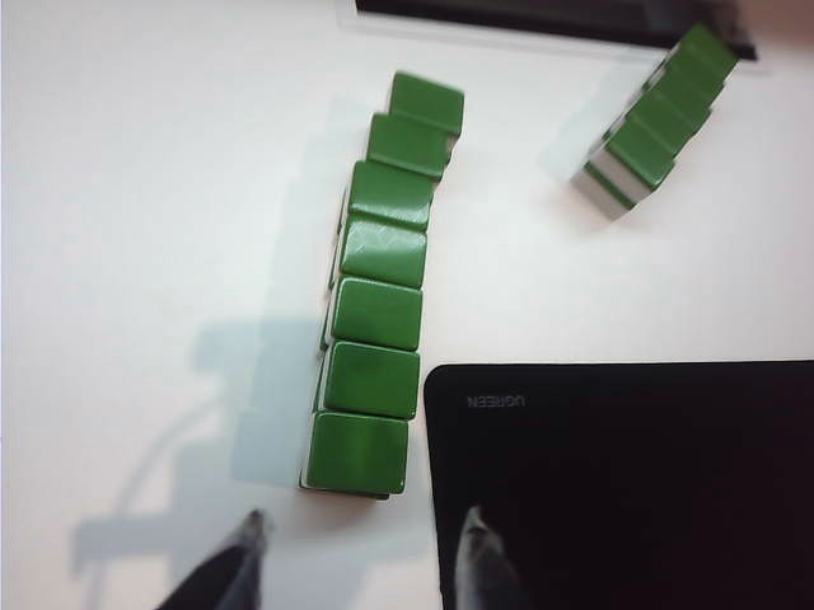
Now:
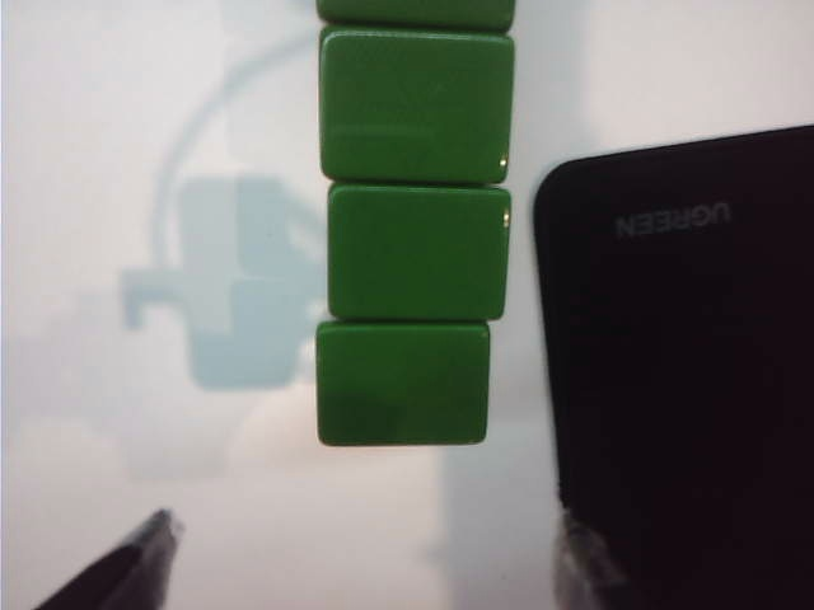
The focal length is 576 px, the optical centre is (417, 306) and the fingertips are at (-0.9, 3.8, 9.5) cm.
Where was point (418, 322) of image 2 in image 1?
[370, 415]
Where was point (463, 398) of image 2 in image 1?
[391, 462]
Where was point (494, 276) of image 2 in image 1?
[411, 394]
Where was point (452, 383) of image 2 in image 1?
[385, 452]
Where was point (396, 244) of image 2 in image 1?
[362, 372]
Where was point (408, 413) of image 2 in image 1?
[360, 468]
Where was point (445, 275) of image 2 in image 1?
[386, 390]
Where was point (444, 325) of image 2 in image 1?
[384, 418]
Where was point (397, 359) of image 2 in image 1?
[357, 434]
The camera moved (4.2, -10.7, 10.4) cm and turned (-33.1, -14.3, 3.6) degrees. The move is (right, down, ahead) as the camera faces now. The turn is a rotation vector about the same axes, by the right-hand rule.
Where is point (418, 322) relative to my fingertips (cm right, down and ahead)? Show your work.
In image 1: (370, 415)
Lens distortion: small
Corrected for the turn = (370, 415) rotated by (33.1, 14.3, -3.6) degrees = (517, 64)
Shift in y = 64 - 322 = -258 px
Pixels from centre = 64 - 306 = -242 px
Depth = (focal length * move down - pixels from centre * move ahead) / shift = (576 * (-10.7) - (-242) * 10.4) / (-258) = (-6163.2 - (-2516.8)) / (-258) = -3646.4 / (-258) = 14.1 cm
Right of the camera = (x - centre x) * depth / focal length = (418 - 417) * 14.1 / 576 = 0.0 cm
Down from the camera = (y - centre y) * depth / focal length = (322 - 306) * 14.1 / 576 = 0.4 cm
Offset = (right, down, depth) - fingertips = (0.0, 0.4, 14.1) - (-0.9, 3.8, 9.5) = (0.9, -3.4, 4.6) cm
Would the fingertips close on that exact spot? no
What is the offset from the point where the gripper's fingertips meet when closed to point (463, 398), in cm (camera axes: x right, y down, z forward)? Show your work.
In image 1: (391, 462)
Lens distortion: small
Corrected for the turn = (391, 462) rotated by (33.1, 14.3, -3.6) degrees = (541, 114)
Shift in y = 114 - 398 = -284 px
Pixels from centre = 114 - 306 = -192 px
Depth = (focal length * move down - pixels from centre * move ahead) / shift = (576 * (-10.7) - (-192) * 10.4) / (-284) = (-6163.2 - (-1996.8)) / (-284) = -4166.4 / (-284) = 14.7 cm
Right of the camera = (x - centre x) * depth / focal length = (463 - 417) * 14.7 / 576 = 1.2 cm
Down from the camera = (y - centre y) * depth / focal length = (398 - 306) * 14.7 / 576 = 2.3 cm
Offset = (right, down, depth) - fingertips = (1.2, 2.3, 14.7) - (-0.9, 3.8, 9.5) = (2.1, -1.5, 5.2) cm
Would the fingertips close on that exact spot? no
